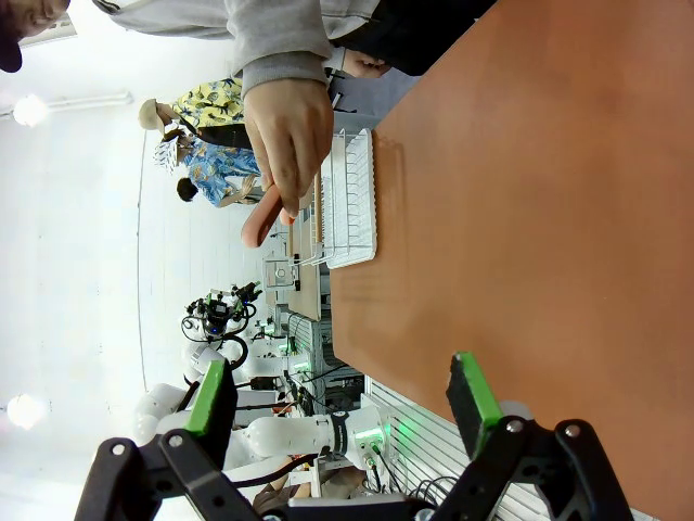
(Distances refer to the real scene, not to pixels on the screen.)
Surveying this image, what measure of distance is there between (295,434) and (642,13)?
102.2cm

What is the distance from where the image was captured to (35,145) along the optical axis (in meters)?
4.332

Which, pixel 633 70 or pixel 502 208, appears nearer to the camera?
pixel 633 70

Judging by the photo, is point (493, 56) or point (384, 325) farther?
point (384, 325)

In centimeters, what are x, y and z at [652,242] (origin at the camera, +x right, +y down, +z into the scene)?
(26.1, -2.2, 26.5)

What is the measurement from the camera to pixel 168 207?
5.437m

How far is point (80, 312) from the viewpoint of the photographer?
472.3 centimetres

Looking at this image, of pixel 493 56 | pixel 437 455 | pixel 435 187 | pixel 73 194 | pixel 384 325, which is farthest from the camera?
pixel 73 194

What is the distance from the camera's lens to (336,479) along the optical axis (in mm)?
2343

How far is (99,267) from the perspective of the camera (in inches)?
193.43

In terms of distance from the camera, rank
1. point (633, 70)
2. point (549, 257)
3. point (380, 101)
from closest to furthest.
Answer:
point (633, 70)
point (549, 257)
point (380, 101)

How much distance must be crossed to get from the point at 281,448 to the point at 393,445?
283 millimetres

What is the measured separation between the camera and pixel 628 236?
29.0cm

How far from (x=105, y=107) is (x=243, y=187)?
13.391 feet

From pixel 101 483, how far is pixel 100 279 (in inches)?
235.23

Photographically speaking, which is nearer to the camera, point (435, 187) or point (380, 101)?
point (435, 187)

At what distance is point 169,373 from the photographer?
5.273 m

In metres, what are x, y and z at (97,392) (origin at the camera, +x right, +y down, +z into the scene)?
(-3.659, 1.816, 4.728)

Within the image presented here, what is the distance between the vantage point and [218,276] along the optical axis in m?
5.768

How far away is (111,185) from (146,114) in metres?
3.892

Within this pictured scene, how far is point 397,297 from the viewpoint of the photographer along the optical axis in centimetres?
79.3

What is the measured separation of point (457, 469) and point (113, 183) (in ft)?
19.478

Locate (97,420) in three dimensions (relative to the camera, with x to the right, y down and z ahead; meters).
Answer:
(-3.689, 2.246, 4.657)
